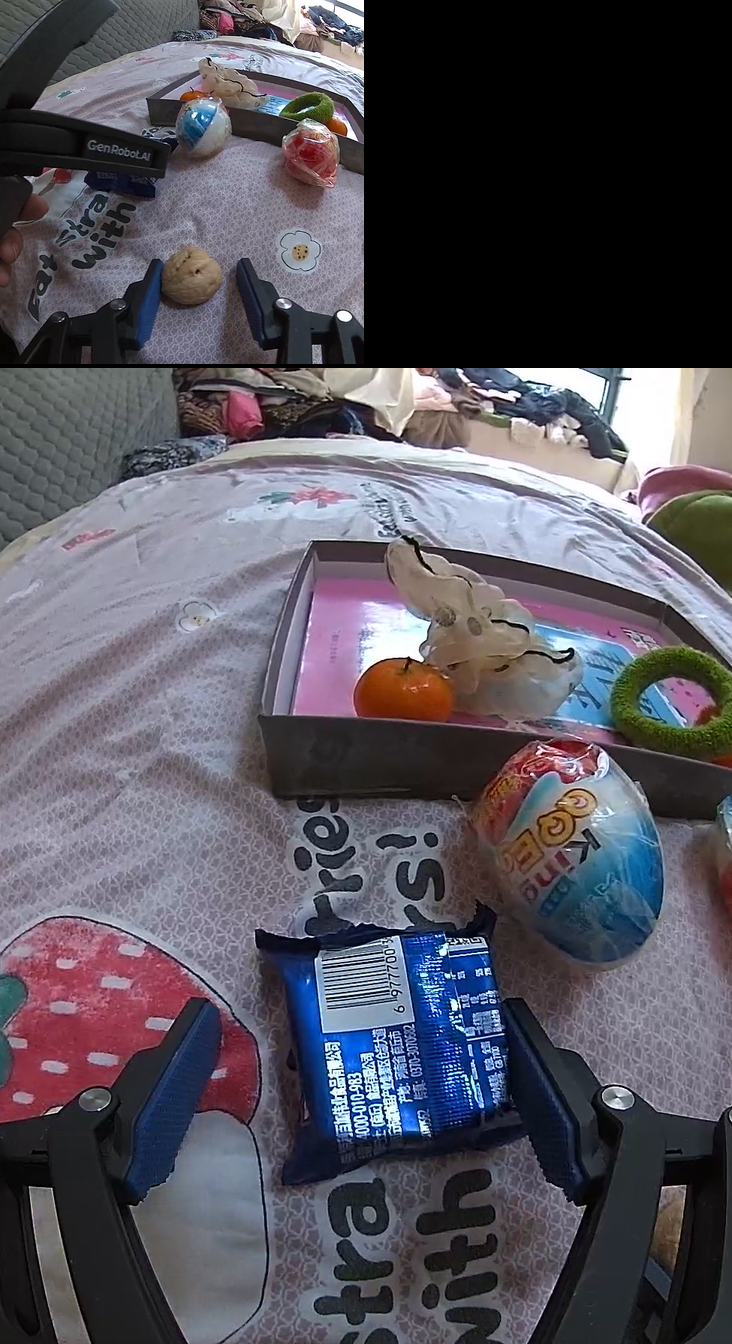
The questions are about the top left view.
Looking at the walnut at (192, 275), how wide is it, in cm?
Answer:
3.3 centimeters
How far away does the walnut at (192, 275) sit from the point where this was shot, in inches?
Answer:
4.0 inches
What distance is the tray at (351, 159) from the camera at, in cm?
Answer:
18.6 centimeters
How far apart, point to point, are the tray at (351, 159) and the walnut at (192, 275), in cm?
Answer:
21.4 centimeters
